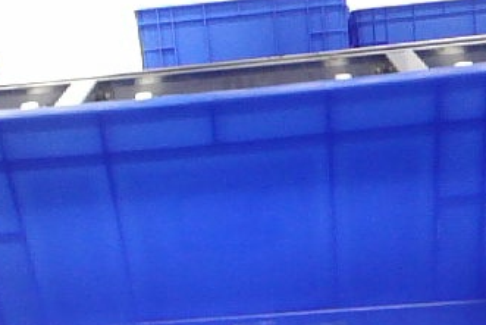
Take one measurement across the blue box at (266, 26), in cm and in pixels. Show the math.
Real size ≈ 42.3 cm
Opposite edges: (142, 39), (346, 18)
Size in the image = √((346 − 142)² + (39 − 18)²) = 205 px
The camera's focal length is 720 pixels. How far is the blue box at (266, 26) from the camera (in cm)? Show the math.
Distance from the camera = focal length × real size / size in the image = 720 × 42.3 / 205 = 148.6 cm
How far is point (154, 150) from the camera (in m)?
0.449
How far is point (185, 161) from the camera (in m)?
0.450
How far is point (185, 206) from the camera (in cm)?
46.3
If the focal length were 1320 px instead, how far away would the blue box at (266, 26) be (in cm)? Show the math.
Distance from the camera = focal length × real size / size in the image = 1320 × 42.3 / 205 = 272.4 cm
